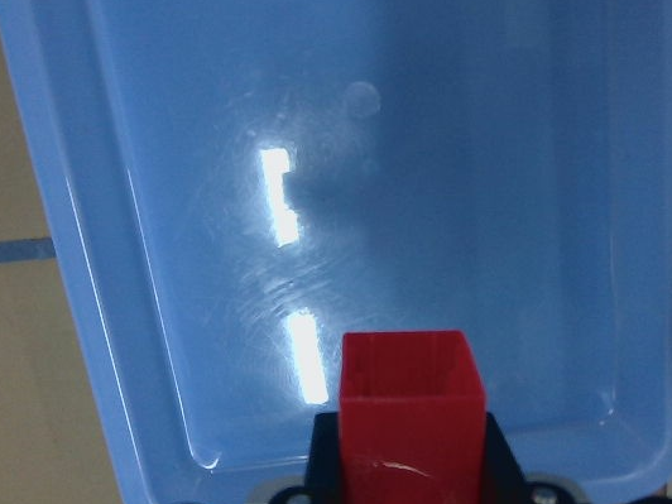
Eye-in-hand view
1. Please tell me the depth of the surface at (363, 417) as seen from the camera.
~132 mm
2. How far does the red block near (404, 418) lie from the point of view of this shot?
~131 mm
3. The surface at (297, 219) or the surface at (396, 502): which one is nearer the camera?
the surface at (396, 502)
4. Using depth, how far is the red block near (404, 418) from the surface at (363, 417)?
~9 mm
